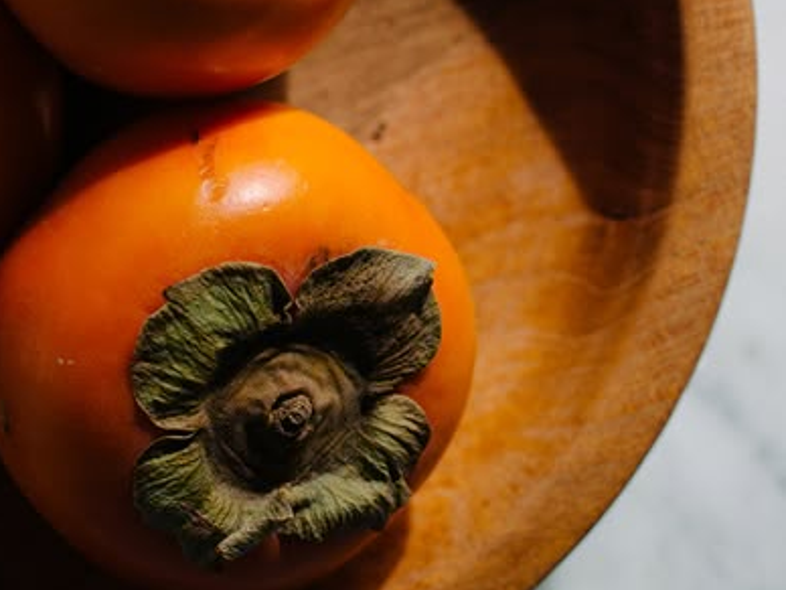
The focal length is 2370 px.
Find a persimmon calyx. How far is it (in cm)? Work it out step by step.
Pixel: (282, 402)
Opposite edges: (148, 524), (432, 268)
Size in the image = √((432 − 148)² + (524 − 268)²) = 382 px
Real size ≈ 5.6 cm
Distance = focal length × real size ÷ size in the image = 2370 × 5.6 ÷ 382 = 34.7 cm
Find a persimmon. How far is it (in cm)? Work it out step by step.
Pixel: (223, 349)
Opposite edges: (57, 528), (389, 175)
Size in the image = √((389 − 57)² + (528 − 175)²) = 485 px
Real size ≈ 7.2 cm
Distance = focal length × real size ÷ size in the image = 2370 × 7.2 ÷ 485 = 35.2 cm
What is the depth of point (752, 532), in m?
0.453
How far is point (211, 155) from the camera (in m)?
0.361
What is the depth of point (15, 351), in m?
0.356
